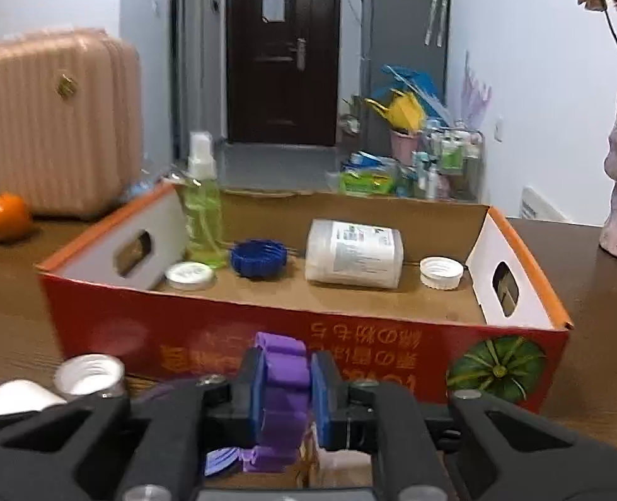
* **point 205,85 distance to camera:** 412.3 centimetres.
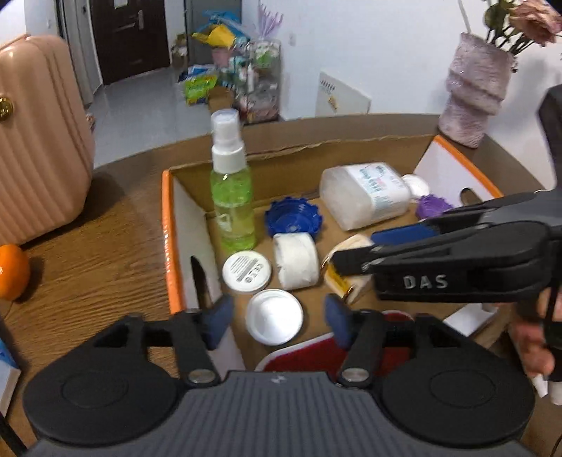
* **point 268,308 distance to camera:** 19.2 centimetres.
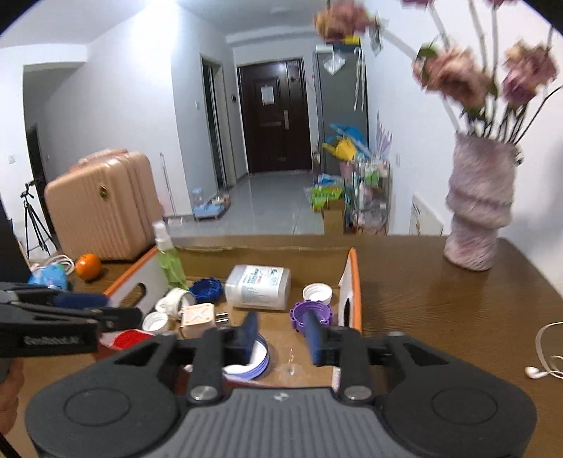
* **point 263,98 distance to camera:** 398.4 centimetres.
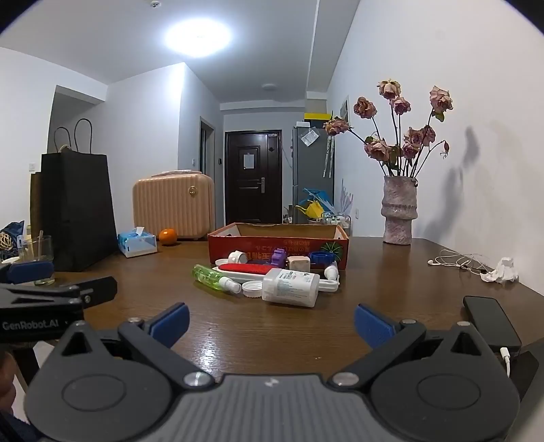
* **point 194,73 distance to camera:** 297.0 centimetres.
